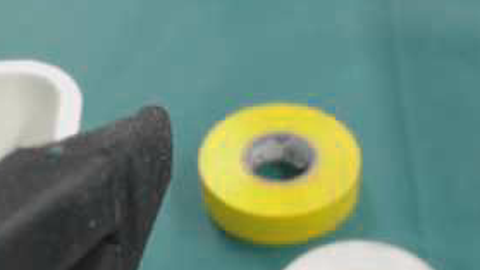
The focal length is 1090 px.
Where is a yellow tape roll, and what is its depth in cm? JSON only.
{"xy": [281, 165], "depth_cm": 52.7}
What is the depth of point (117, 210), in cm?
13.8
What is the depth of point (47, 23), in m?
0.61
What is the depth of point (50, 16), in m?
0.61
